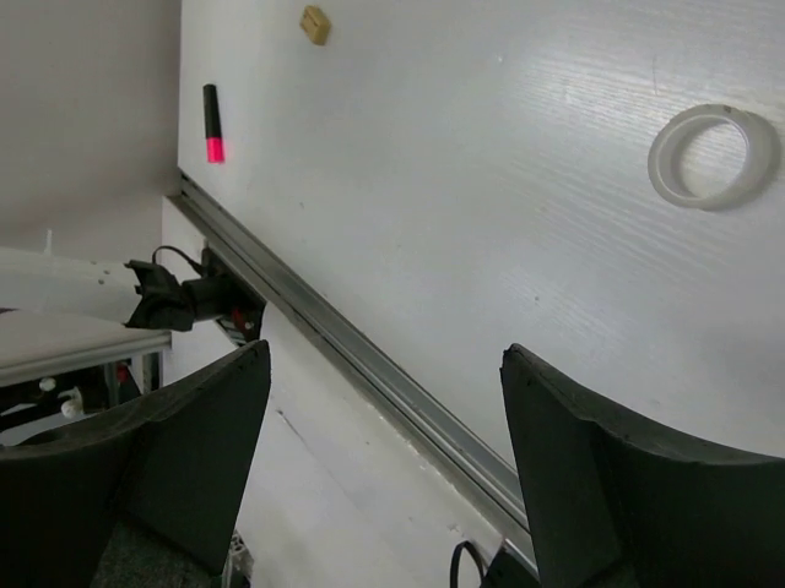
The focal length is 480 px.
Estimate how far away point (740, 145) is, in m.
0.240
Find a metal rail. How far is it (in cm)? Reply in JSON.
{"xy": [481, 474], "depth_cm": 41.2}
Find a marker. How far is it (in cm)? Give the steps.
Pixel: (211, 94)
Edge pixels: (209, 84), (216, 161)
Apparent span = sqrt((216 - 209)^2 + (161 - 84)^2) = 77 px
Real span: about 10.4 cm
Depth = focal length * real span / apparent span = 480 * 10.4 / 77 = 64.8 cm
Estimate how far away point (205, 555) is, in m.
0.103
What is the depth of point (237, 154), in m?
0.646
